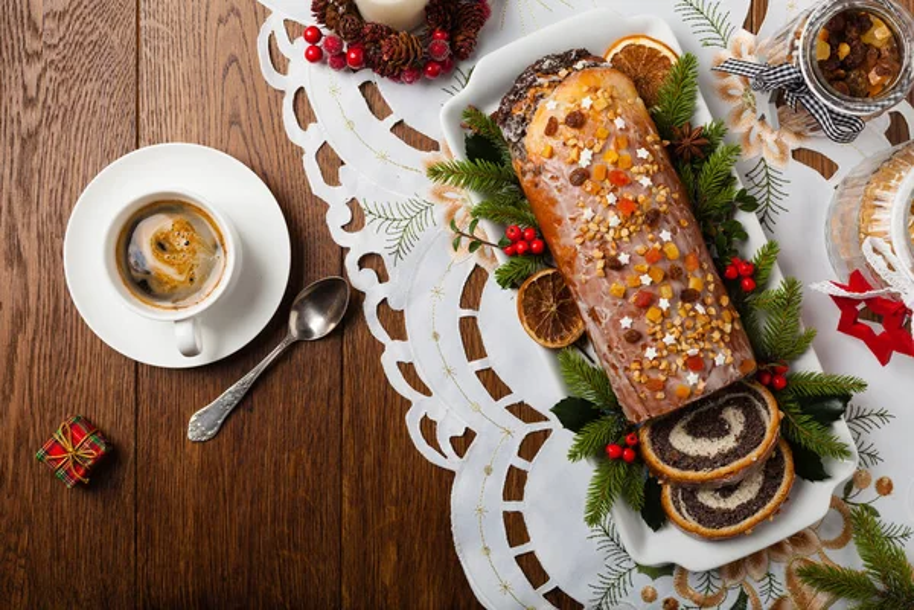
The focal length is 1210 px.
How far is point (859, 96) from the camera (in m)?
0.741
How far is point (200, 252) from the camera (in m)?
0.737
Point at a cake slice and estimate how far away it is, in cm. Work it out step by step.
Pixel: (713, 438)
Opposite edges: (648, 464), (779, 410)
Size in the image = √((779 − 648)² + (464 − 410)²) = 142 px
Actual size ≈ 8.7 cm
Distance from the camera = focal length × actual size / size in the image = 1210 × 8.7 / 142 = 74.1 cm
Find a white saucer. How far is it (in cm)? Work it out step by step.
Pixel: (223, 197)
Opposite edges: (64, 270), (288, 235)
Size in the image = √((288 − 64)² + (270 − 235)²) = 227 px
Actual size ≈ 14.2 cm
Distance from the camera = focal length × actual size / size in the image = 1210 × 14.2 / 227 = 75.7 cm
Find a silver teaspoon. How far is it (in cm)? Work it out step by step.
Pixel: (302, 328)
Opposite edges: (191, 439), (346, 282)
Size in the image = √((346 − 191)² + (439 − 282)²) = 221 px
Actual size ≈ 14.1 cm
Distance from the camera = focal length × actual size / size in the image = 1210 × 14.1 / 221 = 77.2 cm
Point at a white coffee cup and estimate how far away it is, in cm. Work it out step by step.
Pixel: (178, 313)
Opposite edges: (153, 192), (198, 354)
Size in the image = √((198 − 153)² + (354 − 192)²) = 168 px
Actual size ≈ 10.0 cm
Distance from the camera = focal length × actual size / size in the image = 1210 × 10.0 / 168 = 72.0 cm
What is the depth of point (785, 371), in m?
0.740
